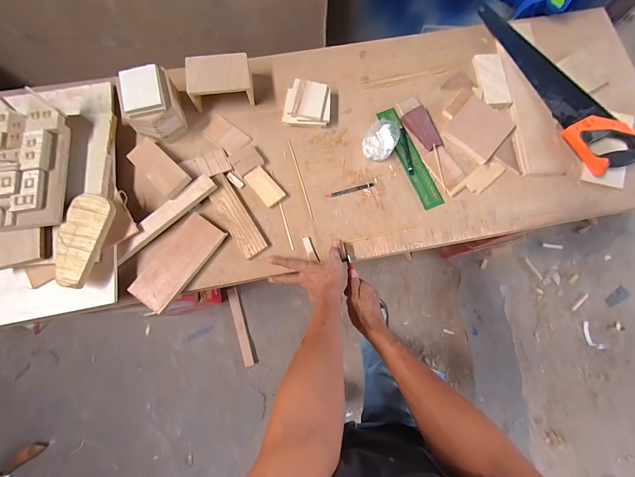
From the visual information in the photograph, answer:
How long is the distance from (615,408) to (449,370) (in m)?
0.724

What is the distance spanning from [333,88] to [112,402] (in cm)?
145.8

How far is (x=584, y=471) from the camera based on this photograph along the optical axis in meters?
1.132

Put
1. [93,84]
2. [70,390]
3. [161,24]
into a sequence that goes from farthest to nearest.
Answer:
[70,390] → [161,24] → [93,84]

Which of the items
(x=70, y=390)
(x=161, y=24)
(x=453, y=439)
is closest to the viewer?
(x=453, y=439)

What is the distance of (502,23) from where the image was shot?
2.209ft

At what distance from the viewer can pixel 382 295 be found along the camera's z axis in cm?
134.3

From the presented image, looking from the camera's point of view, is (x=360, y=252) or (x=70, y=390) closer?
(x=360, y=252)

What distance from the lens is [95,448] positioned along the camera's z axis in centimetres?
111.2

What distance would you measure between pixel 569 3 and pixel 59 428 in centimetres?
219.5

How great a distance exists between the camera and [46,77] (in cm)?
93.0

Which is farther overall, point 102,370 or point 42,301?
point 102,370

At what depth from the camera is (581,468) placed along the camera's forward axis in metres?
1.136

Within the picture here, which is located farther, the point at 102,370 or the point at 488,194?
the point at 102,370

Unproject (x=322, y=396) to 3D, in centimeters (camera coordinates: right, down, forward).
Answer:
(0.6, 18.1, 31.8)

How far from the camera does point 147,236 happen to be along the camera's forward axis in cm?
54.8

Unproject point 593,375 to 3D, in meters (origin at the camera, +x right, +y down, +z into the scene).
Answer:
(1.245, 0.620, 1.255)

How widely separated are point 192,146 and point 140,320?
1.012 meters

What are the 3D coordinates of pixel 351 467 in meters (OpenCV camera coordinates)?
(0.038, 0.256, 0.311)

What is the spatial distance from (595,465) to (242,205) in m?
1.732

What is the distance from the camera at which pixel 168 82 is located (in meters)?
0.580

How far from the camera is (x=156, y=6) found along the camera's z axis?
0.739 metres

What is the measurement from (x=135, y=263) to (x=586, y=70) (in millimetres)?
1101
